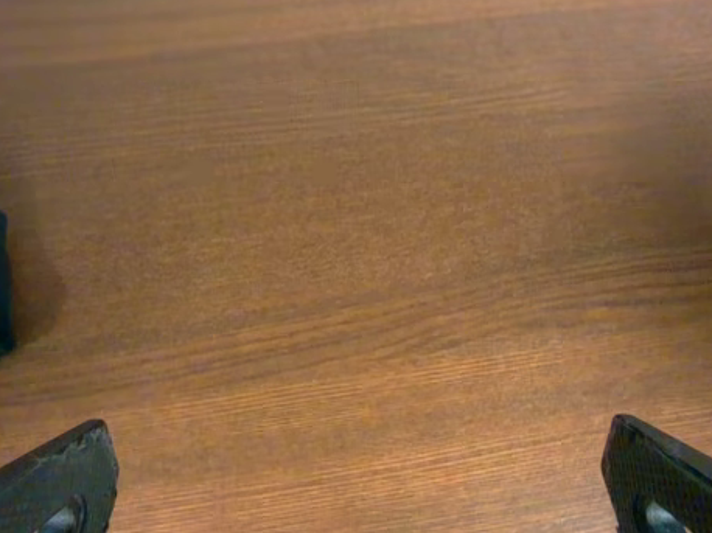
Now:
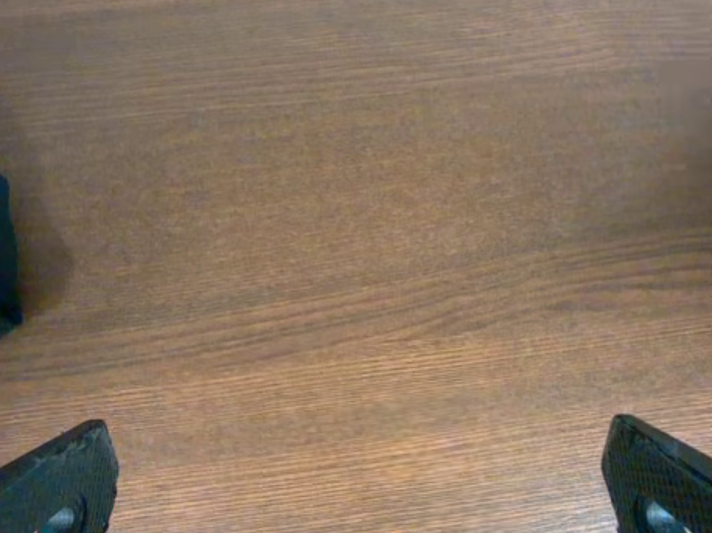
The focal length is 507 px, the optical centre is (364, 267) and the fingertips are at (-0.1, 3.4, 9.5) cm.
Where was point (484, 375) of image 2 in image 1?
[460, 391]
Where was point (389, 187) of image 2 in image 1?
[368, 216]
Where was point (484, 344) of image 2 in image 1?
[459, 361]
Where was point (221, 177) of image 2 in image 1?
[208, 210]
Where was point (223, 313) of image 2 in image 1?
[209, 336]
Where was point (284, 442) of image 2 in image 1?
[269, 459]
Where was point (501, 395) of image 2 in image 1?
[477, 410]
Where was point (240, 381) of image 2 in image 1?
[226, 401]
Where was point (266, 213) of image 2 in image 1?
[251, 243]
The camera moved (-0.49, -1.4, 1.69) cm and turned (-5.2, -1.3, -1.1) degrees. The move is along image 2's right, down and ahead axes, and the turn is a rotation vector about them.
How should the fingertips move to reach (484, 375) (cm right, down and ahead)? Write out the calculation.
In image 1: (460, 391)
Lens distortion: small
Corrected for the turn = (460, 391) rotated by (5.2, 1.3, 1.1) degrees = (468, 345)
Disparity in y = 345 − 375 = -30 px
Pixels from centre = 345 − 267 = 78 px
Depth = (focal length × move down − pixels from centre × move ahead) / disparity = (507 × (-1.4) − 78 × 1.69) / (-30) = (-709.8 − 131.82) / (-30) = -841.62 / (-30) = 28.1 cm
Right of the camera = (x − centre x) × depth / focal length = (484 − 364) × 28.1 / 507 = 6.7 cm
Down from the camera = (y − centre y) × depth / focal length = (375 − 267) × 28.1 / 507 = 6.0 cm
Offset = (right, down, depth) − fingertips = (6.7, 6.0, 28.1) − (-0.1, 3.4, 9.5) = (6.8, 2.6, 18.6) cm
Between the fingers? no
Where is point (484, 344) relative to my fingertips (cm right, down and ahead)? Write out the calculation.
In image 1: (459, 361)
Lens distortion: small
Corrected for the turn = (459, 361) rotated by (5.2, 1.3, 1.1) degrees = (468, 316)
Disparity in y = 316 − 344 = -28 px
Pixels from centre = 316 − 267 = 49 px
Depth = (focal length × move down − pixels from centre × move ahead) / disparity = (507 × (-1.4) − 49 × 1.69) / (-28) = (-709.8 − 82.81) / (-28) = -792.61 / (-28) = 28.3 cm
Right of the camera = (x − centre x) × depth / focal length = (484 − 364) × 28.3 / 507 = 6.7 cm
Down from the camera = (y − centre y) × depth / focal length = (344 − 267) × 28.3 / 507 = 4.3 cm
Offset = (right, down, depth) − fingertips = (6.7, 4.3, 28.3) − (-0.1, 3.4, 9.5) = (6.8, 0.9, 18.8) cm
Between the fingers? no
